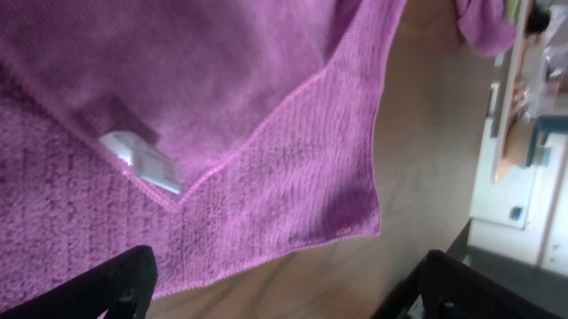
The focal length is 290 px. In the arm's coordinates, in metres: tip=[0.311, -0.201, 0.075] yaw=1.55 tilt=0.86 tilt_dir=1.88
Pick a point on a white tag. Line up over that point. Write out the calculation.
White tag: pixel (154, 169)
Where the gripper would land: (167, 202)
Error right in the picture ≈ -0.007 m
Error up in the picture ≈ 0.020 m
Picture right, in the arm's axes = (cos(yaw), sin(yaw)) = (cos(1.55), sin(1.55)) = (0.021, 1.000)
Picture up, in the arm's axes = (-sin(yaw), cos(yaw)) = (-1.000, 0.021)
Move = error right × picture right + error up × picture up = -0.007 × (0.021, 1.000) + 0.020 × (-1.000, 0.021) = (-0.020, -0.007) m
New position = tip + move = (0.311, -0.201) + (-0.020, -0.007) = (0.291, -0.208) m
Length of the move = √((-0.020)² + (-0.007)²) = 0.021 m
Lined up already (within 0.02 m)? 0.021 ≥ 0.02, so no
